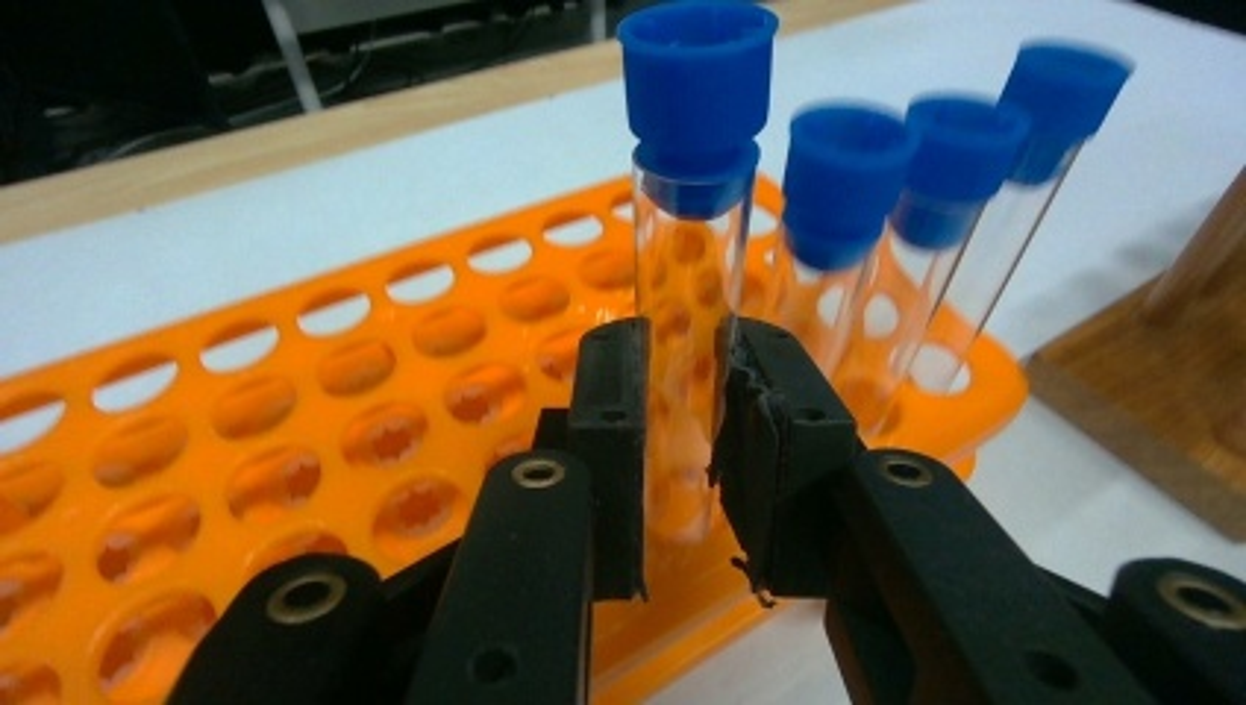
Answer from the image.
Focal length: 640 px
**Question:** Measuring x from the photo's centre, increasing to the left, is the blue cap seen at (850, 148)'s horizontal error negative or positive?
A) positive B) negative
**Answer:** B

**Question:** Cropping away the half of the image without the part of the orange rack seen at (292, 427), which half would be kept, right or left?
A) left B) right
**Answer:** A

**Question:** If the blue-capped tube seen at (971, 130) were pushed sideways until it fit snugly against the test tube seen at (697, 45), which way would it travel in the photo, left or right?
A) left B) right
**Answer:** A

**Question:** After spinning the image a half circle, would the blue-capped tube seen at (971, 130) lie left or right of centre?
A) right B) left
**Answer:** B

